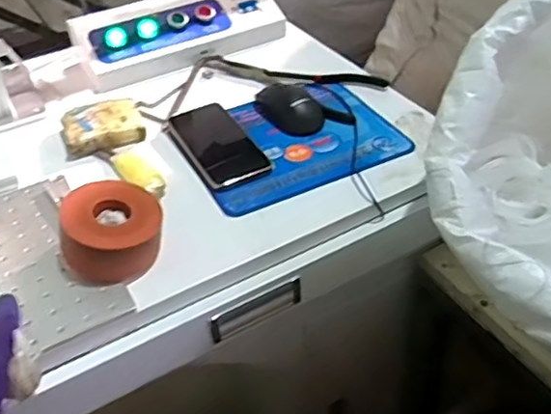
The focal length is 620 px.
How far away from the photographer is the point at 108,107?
2.662 feet

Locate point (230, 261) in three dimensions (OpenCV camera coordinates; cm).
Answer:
(-4.7, 5.6, 63.9)

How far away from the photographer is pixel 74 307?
588 mm

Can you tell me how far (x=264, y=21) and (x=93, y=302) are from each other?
55.5 centimetres

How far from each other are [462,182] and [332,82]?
0.349 m

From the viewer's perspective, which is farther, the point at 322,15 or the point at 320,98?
the point at 322,15

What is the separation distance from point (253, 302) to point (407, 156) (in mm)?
260

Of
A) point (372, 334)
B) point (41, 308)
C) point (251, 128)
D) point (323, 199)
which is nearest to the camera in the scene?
point (41, 308)

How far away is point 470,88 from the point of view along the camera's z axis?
57.8 centimetres

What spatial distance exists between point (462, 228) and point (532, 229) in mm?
108

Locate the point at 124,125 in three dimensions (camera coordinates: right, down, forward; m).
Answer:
(-0.191, -0.103, 0.782)

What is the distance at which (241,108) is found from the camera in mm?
831

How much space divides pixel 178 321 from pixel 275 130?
0.298 m

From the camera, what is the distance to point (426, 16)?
3.603 feet

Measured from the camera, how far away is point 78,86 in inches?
36.71

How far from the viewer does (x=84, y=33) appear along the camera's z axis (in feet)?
2.944

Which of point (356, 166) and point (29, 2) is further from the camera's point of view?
point (29, 2)

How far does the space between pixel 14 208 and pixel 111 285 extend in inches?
6.95

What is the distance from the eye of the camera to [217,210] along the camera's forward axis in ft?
2.261

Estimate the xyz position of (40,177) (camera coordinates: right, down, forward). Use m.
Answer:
(-0.282, -0.036, 0.739)

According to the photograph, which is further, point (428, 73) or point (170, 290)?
point (428, 73)

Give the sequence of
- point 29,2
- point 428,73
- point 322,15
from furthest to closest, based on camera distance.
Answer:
point 29,2 > point 322,15 > point 428,73

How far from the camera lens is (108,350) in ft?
1.898
